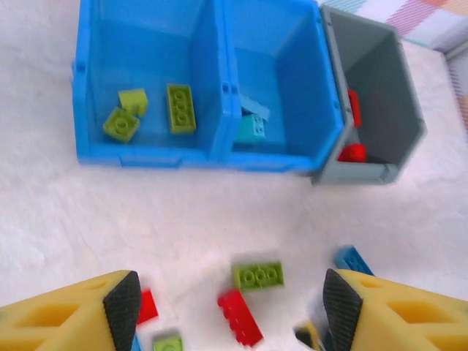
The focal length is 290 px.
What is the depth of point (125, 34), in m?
0.40
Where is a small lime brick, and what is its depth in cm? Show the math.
Location: (134, 100)
Edges: (121, 104), (148, 101)
Span in pixels = sqrt((148 - 121)**2 + (104 - 101)**2) = 27 px
True span ~ 3.2 cm
Distance = focal length * true span / span in pixels = 290 * 3.2 / 27 = 34.4 cm
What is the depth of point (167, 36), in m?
0.43
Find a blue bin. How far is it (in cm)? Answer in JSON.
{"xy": [278, 58], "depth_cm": 49.0}
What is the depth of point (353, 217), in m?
0.47
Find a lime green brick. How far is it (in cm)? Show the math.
Location: (183, 123)
Edges: (179, 84), (183, 133)
Span in pixels = sqrt((183 - 179)**2 + (133 - 84)**2) = 49 px
True span ~ 6.8 cm
Distance = focal length * true span / span in pixels = 290 * 6.8 / 49 = 40.2 cm
